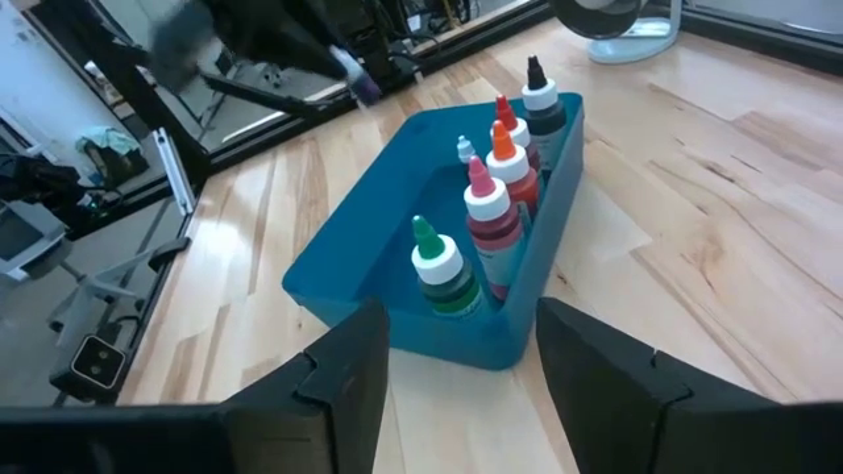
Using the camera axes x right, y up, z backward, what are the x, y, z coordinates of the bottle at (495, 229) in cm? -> [4.6, 0.7, -27.4]
